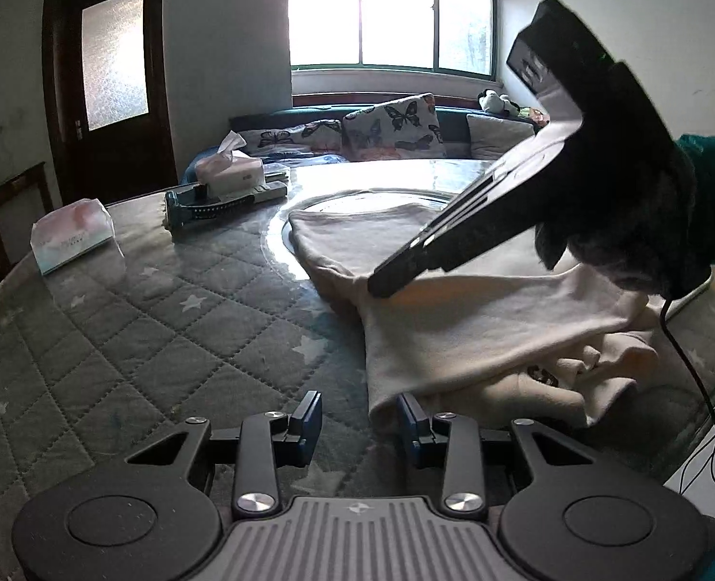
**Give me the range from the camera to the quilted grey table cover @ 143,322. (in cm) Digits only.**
25

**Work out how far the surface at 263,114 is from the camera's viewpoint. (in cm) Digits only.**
186

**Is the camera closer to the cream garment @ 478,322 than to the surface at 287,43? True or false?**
true

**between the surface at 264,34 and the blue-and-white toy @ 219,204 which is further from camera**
surface at 264,34

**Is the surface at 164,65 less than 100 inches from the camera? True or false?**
true

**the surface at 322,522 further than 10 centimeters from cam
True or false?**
false

